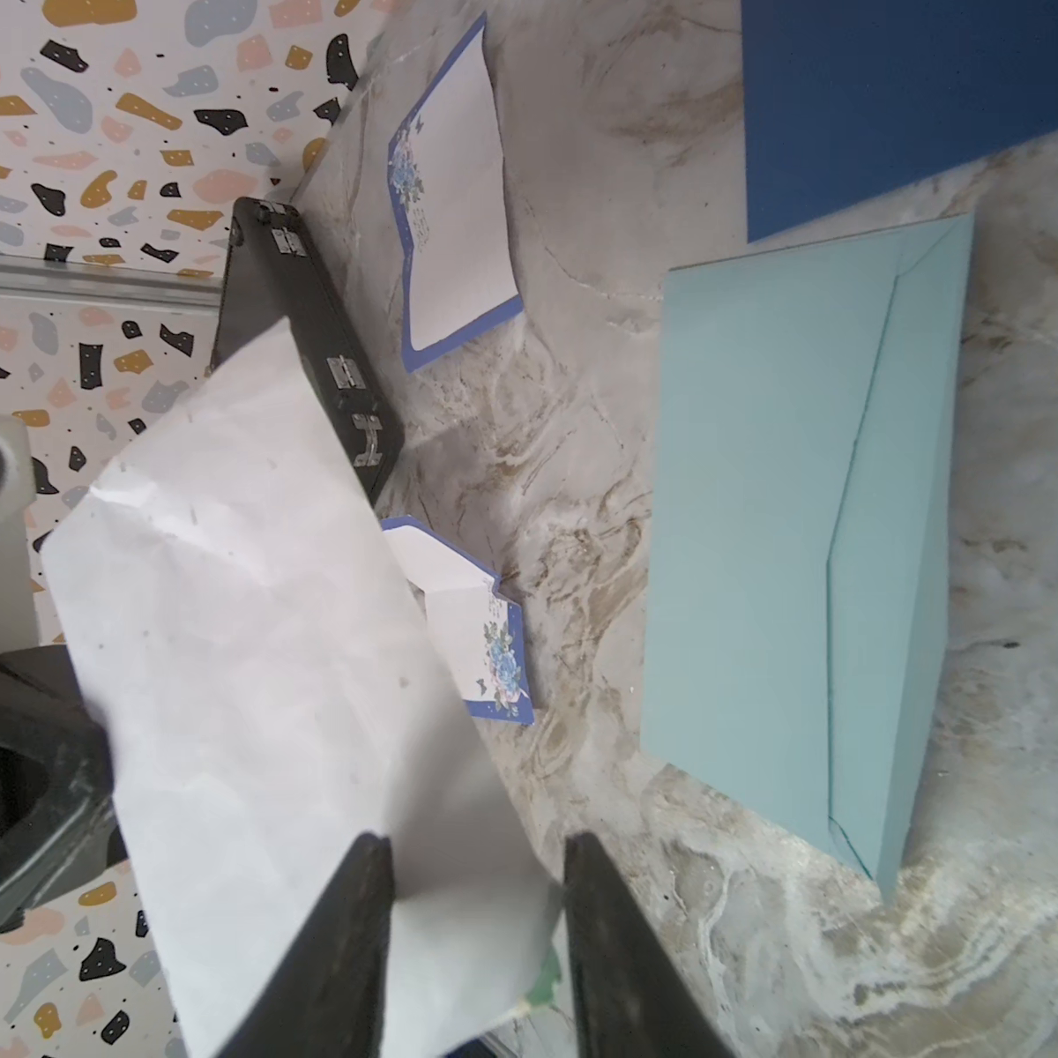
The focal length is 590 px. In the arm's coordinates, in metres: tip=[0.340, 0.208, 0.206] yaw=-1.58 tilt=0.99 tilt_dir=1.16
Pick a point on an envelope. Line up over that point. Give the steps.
Envelope: pixel (800, 523)
Where the gripper would land: (482, 863)
Error right in the image ~ -0.046 m (measured parallel to the ground, though from here the point appears right of the landing spot)
Error up in the image ~ 0.035 m
Image right, in the arm's axes = (cos(yaw), sin(yaw)) = (cos(-1.58), sin(-1.58)) = (-0.009, -1.000)
Image up, in the arm's axes = (-sin(yaw), cos(yaw)) = (1.000, -0.009)
Move = error right * image right + error up * image up = -0.046 * (-0.009, -1.000) + 0.035 * (1.000, -0.009) = (0.035, 0.046) m
Target = tip + move = (0.340, 0.208) + (0.035, 0.046) = (0.375, 0.254) m
Distance to move = sqrt(0.035**2 + 0.046**2) = 0.058 m
Lined up before the move (within 0.02 m)? 0.058 >= 0.02, so no
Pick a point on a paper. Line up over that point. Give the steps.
Paper: pixel (264, 677)
Where the gripper would land: (482, 863)
Error right in the image ~ -0.037 m
Error up in the image ~ 0.022 m
Image right, in the arm's axes = (cos(yaw), sin(yaw)) = (cos(-1.58), sin(-1.58)) = (-0.009, -1.000)
Image up, in the arm's axes = (-sin(yaw), cos(yaw)) = (1.000, -0.009)
Move = error right * image right + error up * image up = -0.037 * (-0.009, -1.000) + 0.022 * (1.000, -0.009) = (0.022, 0.037) m
Target = tip + move = (0.340, 0.208) + (0.022, 0.037) = (0.362, 0.245) m
Distance to move = sqrt(0.022**2 + 0.037**2) = 0.043 m
Lined up before the move (within 0.02 m)? 0.043 >= 0.02, so no
